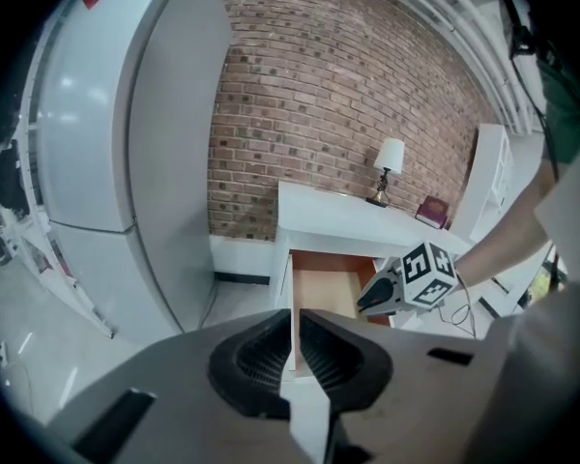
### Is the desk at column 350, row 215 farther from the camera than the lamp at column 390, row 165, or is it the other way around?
The lamp.

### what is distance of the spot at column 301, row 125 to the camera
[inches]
26.0 inches.

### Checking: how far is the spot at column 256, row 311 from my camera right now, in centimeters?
84.0 centimeters.

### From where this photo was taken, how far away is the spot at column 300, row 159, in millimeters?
742 millimeters.

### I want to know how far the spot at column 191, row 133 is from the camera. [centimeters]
42.8 centimeters.

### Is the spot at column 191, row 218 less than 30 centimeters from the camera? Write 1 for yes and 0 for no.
0

